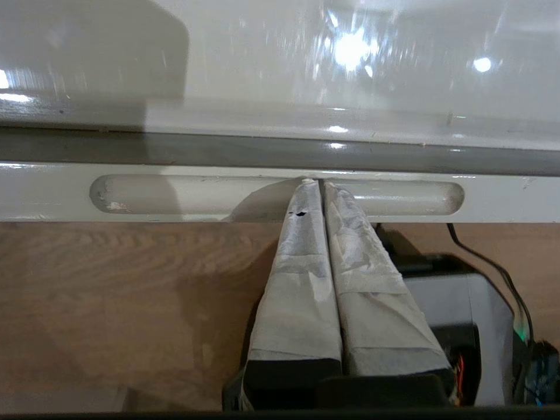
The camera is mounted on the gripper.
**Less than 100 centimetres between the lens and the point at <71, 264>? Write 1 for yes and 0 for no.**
1

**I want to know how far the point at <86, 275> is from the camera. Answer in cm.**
Estimated at 71.6 centimetres.

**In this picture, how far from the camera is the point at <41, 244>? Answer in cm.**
69.1 centimetres from the camera.

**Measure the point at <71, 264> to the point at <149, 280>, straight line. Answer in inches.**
The distance is about 5.5 inches.

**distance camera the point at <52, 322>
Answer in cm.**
73.2 centimetres or so.

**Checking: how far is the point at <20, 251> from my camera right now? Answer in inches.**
Depth: 27.2 inches.

